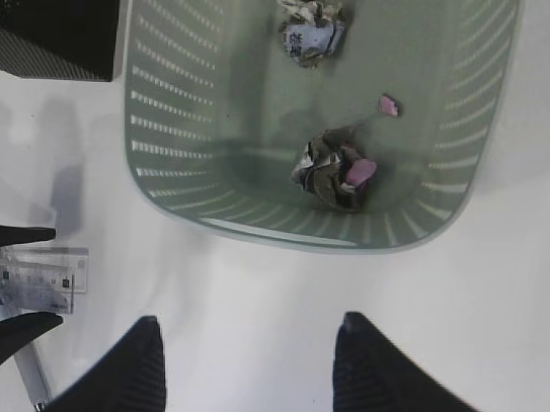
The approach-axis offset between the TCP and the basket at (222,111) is 0.202 meters.
